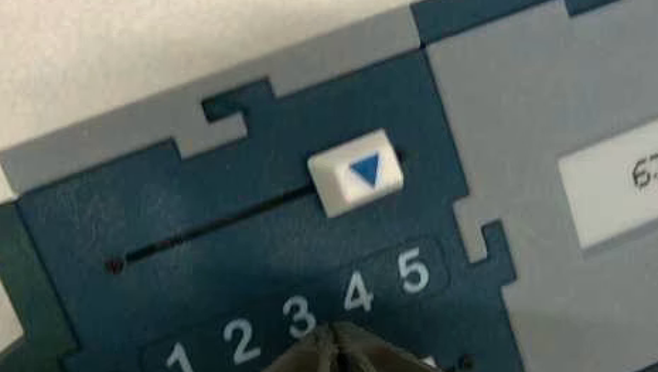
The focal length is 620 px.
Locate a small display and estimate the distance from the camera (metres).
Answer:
(653, 170), 0.164 metres

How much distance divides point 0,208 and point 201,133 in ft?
0.155

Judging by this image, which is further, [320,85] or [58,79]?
[58,79]

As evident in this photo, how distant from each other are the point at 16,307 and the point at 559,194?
0.437ft

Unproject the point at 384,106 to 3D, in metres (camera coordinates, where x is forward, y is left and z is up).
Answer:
(0.147, -0.013, 0.018)

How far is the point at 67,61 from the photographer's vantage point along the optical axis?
0.705 feet

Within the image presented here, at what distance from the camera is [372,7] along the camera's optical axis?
23.7 cm

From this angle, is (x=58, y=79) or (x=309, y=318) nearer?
(x=309, y=318)

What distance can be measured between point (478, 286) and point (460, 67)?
0.054 metres

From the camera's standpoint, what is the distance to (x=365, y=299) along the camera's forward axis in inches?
5.82

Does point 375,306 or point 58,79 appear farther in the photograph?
point 58,79

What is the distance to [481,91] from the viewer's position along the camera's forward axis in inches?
5.99

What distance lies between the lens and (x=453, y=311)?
15.3cm

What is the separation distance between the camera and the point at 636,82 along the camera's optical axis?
0.161 m

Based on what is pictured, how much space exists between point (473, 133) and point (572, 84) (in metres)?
0.028

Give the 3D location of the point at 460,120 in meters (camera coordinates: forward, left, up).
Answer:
(0.151, -0.031, 0.015)

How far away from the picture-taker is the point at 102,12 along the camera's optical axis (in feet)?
0.712

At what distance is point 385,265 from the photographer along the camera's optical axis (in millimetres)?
149
